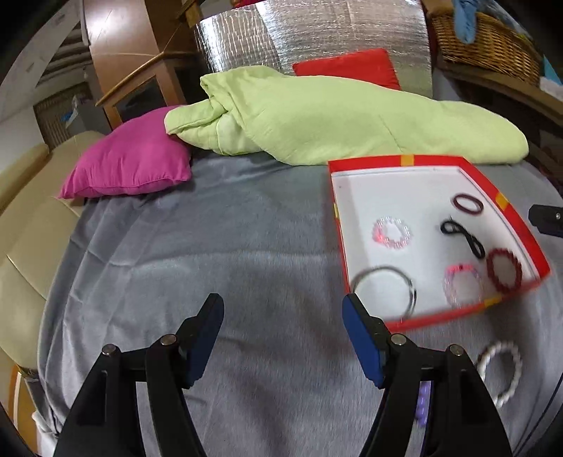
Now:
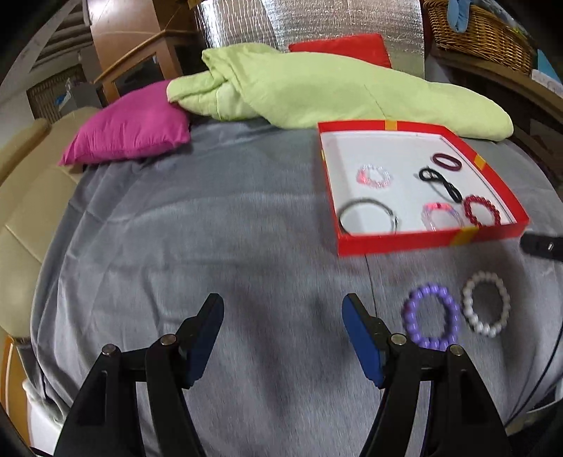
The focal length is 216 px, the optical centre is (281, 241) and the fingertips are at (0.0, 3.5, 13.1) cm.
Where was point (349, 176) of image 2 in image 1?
[364, 231]
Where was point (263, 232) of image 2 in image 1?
[270, 304]
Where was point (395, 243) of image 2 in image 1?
[415, 323]
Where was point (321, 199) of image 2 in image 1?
[333, 261]
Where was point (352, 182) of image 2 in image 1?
[367, 240]
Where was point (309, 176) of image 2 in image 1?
[320, 229]
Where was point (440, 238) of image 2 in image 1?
[462, 313]
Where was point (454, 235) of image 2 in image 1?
[476, 307]
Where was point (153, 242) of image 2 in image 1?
[155, 301]
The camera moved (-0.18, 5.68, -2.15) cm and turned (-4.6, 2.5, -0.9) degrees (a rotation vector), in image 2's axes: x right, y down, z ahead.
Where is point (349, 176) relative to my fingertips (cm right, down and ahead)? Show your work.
In image 1: (364, 231)
Lens distortion: too large to triangulate
Depth by eye: about 26.5 cm
Right of the camera: about 9.0 cm
Down from the camera: about -8.5 cm
Offset = (right, down, depth) - fingertips = (9.0, -8.5, 26.5) - (0.0, 3.5, 13.1) = (9.0, -12.0, 13.4) cm
Is that point where the fingertips would close? no
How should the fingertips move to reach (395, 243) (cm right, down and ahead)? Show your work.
In image 1: (415, 323)
Lens distortion: too large to triangulate
Depth by eye: about 17.5 cm
Right of the camera: about 10.3 cm
Down from the camera: about 0.2 cm
Offset = (right, down, depth) - fingertips = (10.3, 0.2, 17.5) - (0.0, 3.5, 13.1) = (10.3, -3.3, 4.4) cm
Is that point where the fingertips would close? no
